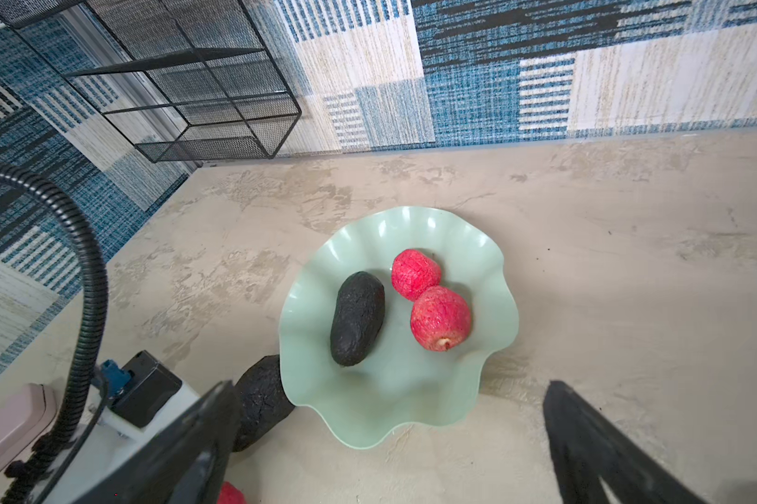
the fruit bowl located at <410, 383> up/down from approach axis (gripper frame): down 17cm
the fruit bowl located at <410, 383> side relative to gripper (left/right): right
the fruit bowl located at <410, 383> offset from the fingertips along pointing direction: 14cm
